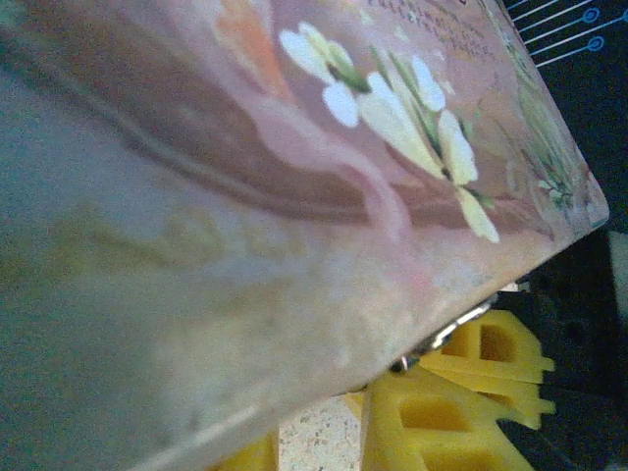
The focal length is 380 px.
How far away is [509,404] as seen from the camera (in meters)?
0.105

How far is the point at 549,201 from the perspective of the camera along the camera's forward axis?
114 millimetres

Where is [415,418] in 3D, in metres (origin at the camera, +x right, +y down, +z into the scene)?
(0.019, 0.034, 0.071)

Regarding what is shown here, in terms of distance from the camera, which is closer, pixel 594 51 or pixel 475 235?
pixel 475 235

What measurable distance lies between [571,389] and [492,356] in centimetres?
2.1

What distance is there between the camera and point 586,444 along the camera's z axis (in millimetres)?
99

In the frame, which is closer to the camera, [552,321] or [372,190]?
[372,190]

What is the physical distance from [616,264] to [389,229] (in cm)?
9.1

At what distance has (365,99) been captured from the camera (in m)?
0.072

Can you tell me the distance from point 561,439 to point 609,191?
55.5cm

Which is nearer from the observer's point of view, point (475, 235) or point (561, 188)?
point (475, 235)

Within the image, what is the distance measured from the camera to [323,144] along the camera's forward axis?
0.064 meters

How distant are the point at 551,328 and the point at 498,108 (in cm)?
6.6

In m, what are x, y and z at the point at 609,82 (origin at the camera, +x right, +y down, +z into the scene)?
(0.388, -0.199, 0.496)

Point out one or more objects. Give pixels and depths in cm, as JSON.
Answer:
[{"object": "tin", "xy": [294, 196], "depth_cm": 5.9}]

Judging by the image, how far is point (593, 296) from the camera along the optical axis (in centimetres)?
11.4

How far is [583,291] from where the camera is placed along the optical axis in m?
0.117

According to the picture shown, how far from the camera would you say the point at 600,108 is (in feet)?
1.667
